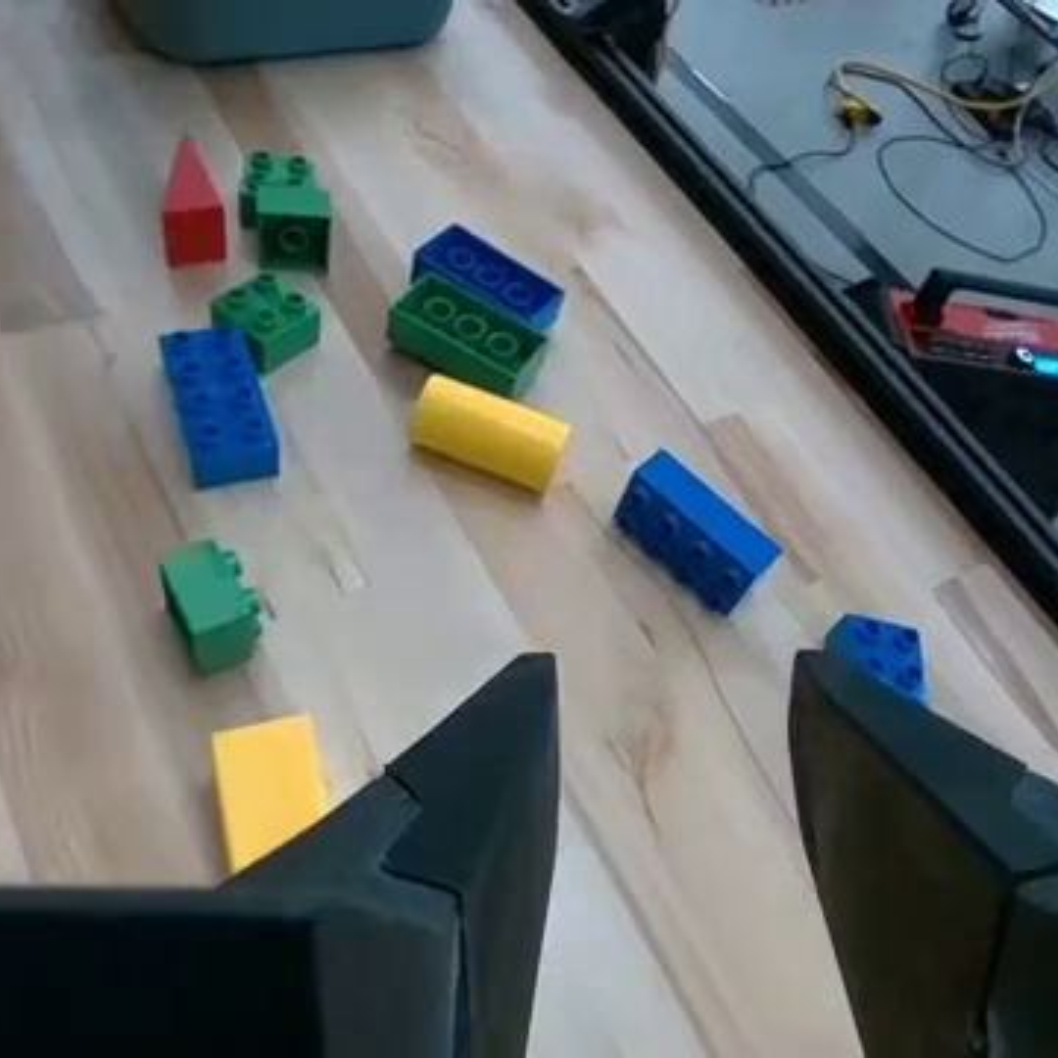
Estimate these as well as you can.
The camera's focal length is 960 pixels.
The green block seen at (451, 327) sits 42.0 cm from the camera.
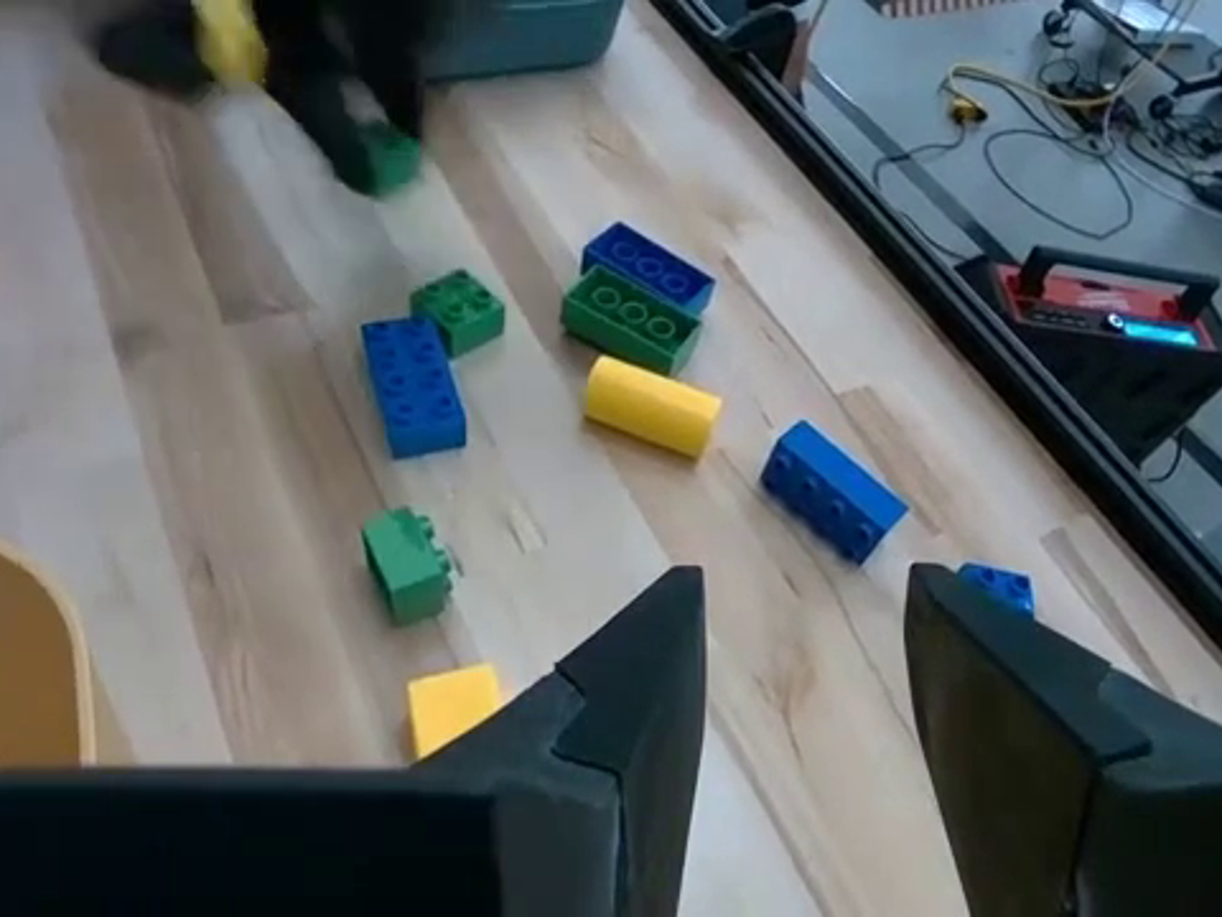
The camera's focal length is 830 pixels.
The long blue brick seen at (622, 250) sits 43.8 cm from the camera.
